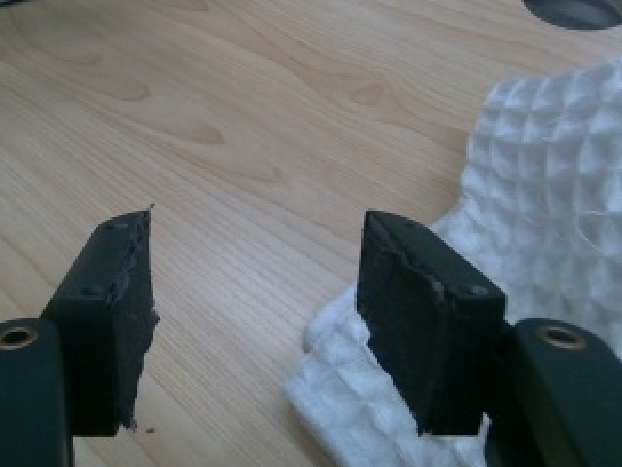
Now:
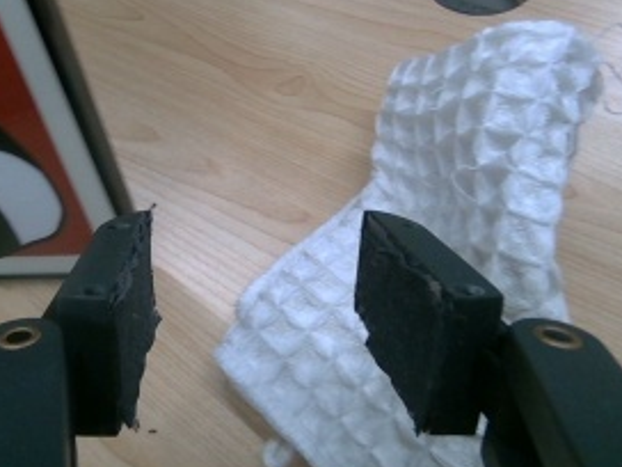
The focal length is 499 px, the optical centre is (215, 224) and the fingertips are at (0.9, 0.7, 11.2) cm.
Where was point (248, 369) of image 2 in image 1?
[323, 408]
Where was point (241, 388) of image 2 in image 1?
[314, 428]
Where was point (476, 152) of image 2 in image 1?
[606, 196]
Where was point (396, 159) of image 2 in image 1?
[491, 188]
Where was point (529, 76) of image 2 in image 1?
out of view
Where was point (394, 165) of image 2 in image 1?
[488, 195]
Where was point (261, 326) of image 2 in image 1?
[339, 362]
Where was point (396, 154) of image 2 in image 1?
[492, 183]
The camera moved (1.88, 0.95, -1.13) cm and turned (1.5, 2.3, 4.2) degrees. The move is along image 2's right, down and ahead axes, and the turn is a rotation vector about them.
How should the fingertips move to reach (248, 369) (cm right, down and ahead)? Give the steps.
Match in image 1: (323, 408)
Lens distortion: small
Corrected for the turn = (323, 408) rotated by (-1.5, -2.3, -4.2) degrees = (317, 414)
Parallax in x = 317 - 248 = 69 px
Pixels from centre = 317 - 215 = 102 px
Depth = (focal length * move right - pixels from centre * move ahead) / parallax = (499 * 1.88 - 102 * (-1.13)) / 69 = (938.12 - (-115.26)) / 69 = 1053.38 / 69 = 15.3 cm
Right of the camera = (x - centre x) * depth / focal length = (248 - 215) * 15.3 / 499 = 1.0 cm
Down from the camera = (y - centre y) * depth / focal length = (369 - 224) * 15.3 / 499 = 4.4 cm
From the fingertips = (right, down, depth) - fingertips = (1.0, 4.4, 15.3) - (0.9, 0.7, 11.2) = (0.1, 3.7, 4.1) cm
Between the fingers? no
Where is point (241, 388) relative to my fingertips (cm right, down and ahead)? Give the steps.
Match in image 1: (314, 428)
Lens distortion: small
Corrected for the turn = (314, 428) rotated by (-1.5, -2.3, -4.2) degrees = (309, 435)
Parallax in x = 309 - 241 = 68 px
Pixels from centre = 309 - 215 = 94 px
Depth = (focal length * move right - pixels from centre * move ahead) / parallax = (499 * 1.88 - 94 * (-1.13)) / 68 = (938.12 - (-106.22)) / 68 = 1044.34 / 68 = 15.4 cm
Right of the camera = (x - centre x) * depth / focal length = (241 - 215) * 15.4 / 499 = 0.8 cm
Down from the camera = (y - centre y) * depth / focal length = (388 - 224) * 15.4 / 499 = 5.1 cm
From the fingertips = (right, down, depth) - fingertips = (0.8, 5.1, 15.4) - (0.9, 0.7, 11.2) = (-0.1, 4.4, 4.2) cm
Between the fingers? no
